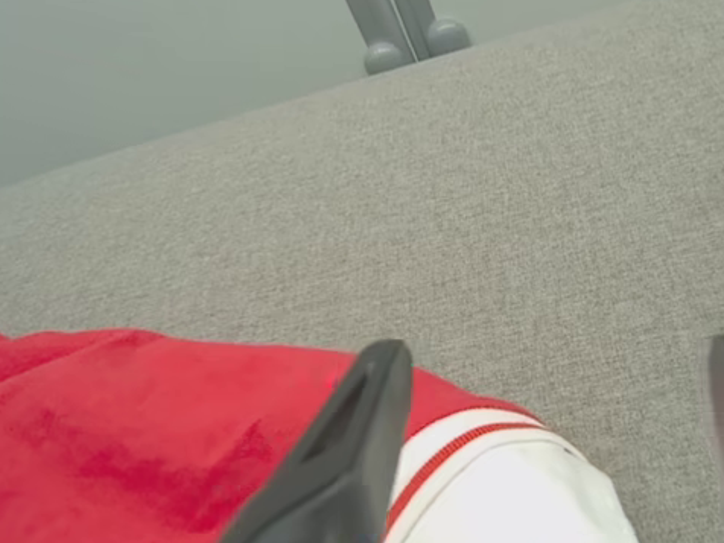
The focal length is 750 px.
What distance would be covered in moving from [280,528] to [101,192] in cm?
38.9

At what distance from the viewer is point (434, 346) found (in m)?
0.264

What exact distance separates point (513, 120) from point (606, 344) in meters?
0.143

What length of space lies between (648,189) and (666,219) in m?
0.019

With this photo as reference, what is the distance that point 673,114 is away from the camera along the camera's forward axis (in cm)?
30.4

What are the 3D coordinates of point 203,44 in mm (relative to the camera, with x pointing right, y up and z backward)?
(-137, 202, -721)

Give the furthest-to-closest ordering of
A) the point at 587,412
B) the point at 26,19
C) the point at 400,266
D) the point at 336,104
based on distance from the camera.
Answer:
the point at 26,19
the point at 336,104
the point at 400,266
the point at 587,412

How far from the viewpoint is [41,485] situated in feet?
0.819

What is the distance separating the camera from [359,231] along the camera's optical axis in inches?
12.76

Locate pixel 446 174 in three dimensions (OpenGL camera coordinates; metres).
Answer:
(0.037, 0.043, -0.331)

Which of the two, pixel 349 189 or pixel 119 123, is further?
pixel 119 123

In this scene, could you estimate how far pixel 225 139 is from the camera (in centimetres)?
43.9

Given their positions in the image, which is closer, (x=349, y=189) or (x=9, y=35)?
(x=349, y=189)

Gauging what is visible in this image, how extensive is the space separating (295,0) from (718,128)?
1.585 feet

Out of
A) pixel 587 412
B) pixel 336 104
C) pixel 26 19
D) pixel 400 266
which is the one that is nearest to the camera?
pixel 587 412

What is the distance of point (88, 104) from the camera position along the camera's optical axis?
30.12 inches

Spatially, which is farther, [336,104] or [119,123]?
[119,123]

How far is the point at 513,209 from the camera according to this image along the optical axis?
29.8 centimetres

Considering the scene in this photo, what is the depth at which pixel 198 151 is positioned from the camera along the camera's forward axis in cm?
43.7

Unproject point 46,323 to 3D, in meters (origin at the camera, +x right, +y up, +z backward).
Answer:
(-0.136, -0.024, -0.366)

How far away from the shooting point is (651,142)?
0.296 meters

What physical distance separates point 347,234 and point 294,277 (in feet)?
0.094

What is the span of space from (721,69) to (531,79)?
9.3cm
